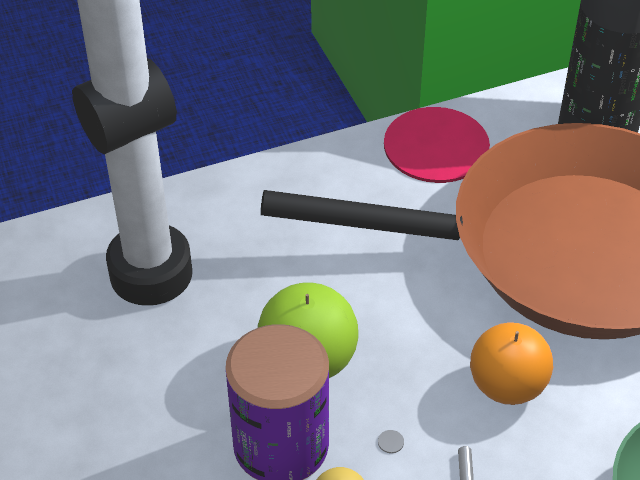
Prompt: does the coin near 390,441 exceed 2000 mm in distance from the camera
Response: no

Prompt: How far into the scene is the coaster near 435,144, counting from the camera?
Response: Depth: 1191 mm.

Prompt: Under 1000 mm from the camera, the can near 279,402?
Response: yes

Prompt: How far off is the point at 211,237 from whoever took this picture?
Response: The camera is 1117 mm from the point at 211,237.

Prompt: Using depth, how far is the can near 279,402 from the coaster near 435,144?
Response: It's about 407 mm.

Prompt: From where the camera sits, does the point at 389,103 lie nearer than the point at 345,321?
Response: no

